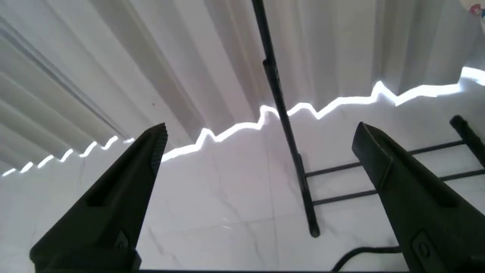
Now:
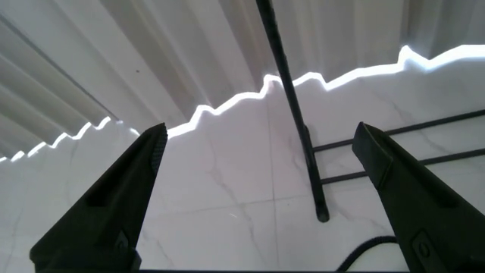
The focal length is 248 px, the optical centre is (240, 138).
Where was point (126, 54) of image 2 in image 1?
[142, 89]
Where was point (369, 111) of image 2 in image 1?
[351, 140]
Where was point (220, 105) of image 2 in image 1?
[221, 132]
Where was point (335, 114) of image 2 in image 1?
[323, 141]
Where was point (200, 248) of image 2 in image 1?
[211, 261]
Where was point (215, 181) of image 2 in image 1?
[221, 201]
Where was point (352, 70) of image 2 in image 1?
[334, 100]
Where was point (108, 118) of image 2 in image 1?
[116, 137]
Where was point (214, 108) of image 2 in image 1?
[216, 134]
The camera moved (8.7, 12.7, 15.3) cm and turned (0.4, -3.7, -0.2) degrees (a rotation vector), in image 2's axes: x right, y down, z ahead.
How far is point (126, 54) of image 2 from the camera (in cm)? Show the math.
In image 1: (142, 89)
Lens distortion: small
Corrected for the turn = (142, 89) rotated by (-0.4, 3.7, 0.2) degrees = (160, 92)
Parallax in y = 92 - 54 = 38 px
Pixels from centre = 92 - 138 = -46 px
Depth = (focal length * move down - pixels from centre * move ahead) / parallax = (248 * 12.7 - (-46) * 15.3) / 38 = (3149.6 - (-703.8)) / 38 = 3853.4 / 38 = 101.4 cm
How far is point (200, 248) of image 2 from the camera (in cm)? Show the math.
In image 1: (211, 261)
Lens distortion: small
Corrected for the turn = (211, 261) rotated by (-0.4, 3.7, 0.2) degrees = (227, 262)
Parallax in x = 227 - 200 = 27 px
Pixels from centre = 227 - 240 = -13 px
Depth = (focal length * move right - pixels from centre * move ahead) / parallax = (248 * 8.7 - (-13) * 15.3) / 27 = (2157.6 - (-198.9)) / 27 = 2356.5 / 27 = 87.3 cm
